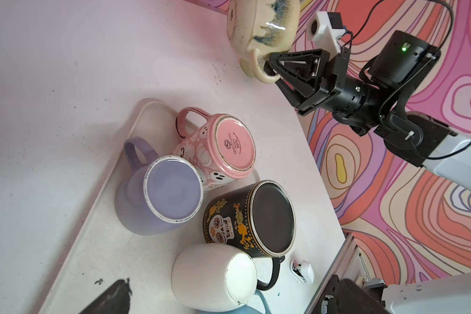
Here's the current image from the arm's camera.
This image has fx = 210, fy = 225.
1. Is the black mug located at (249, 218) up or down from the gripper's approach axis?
In the gripper's frame, pointing straight at the black mug located at (249, 218) requires the gripper to move down.
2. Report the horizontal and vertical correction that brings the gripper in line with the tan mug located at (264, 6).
Slide 0.044 meters to the right and 0.143 meters up.
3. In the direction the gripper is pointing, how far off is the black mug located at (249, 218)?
Looks like 0.159 meters.
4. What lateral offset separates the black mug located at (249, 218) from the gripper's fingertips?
About 0.024 meters to the right.
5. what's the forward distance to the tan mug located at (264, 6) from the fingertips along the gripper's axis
About 0.274 meters along the axis.
